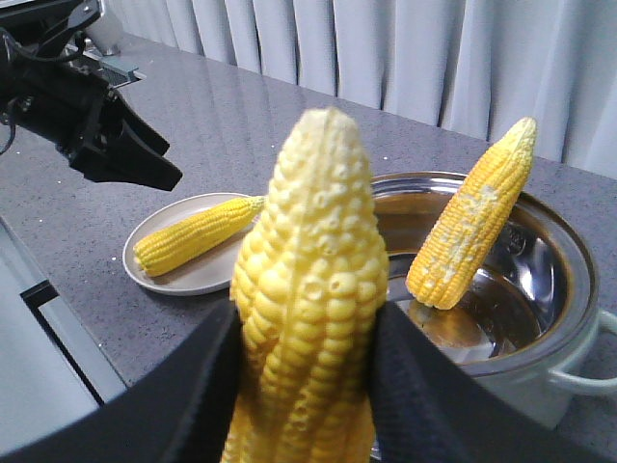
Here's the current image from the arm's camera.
point column 73, row 167 z distance from camera ... 44.3 cm
point column 153, row 274 distance from viewpoint ... 58.4 cm
depth of point column 453, row 287 ... 40.1 cm
point column 545, row 405/point column 69, row 148 farther from lens ... point column 69, row 148
point column 295, row 53 depth (from camera) ... 108.8 cm
point column 480, row 438 camera range ... 6.8 cm
point column 545, row 405 / point column 73, row 167 distance ... 41.3 cm
